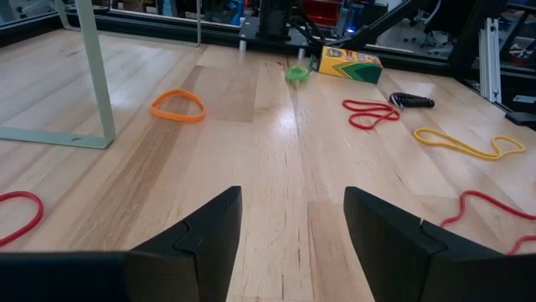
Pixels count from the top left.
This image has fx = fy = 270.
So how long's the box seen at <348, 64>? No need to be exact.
approximately 97 millimetres
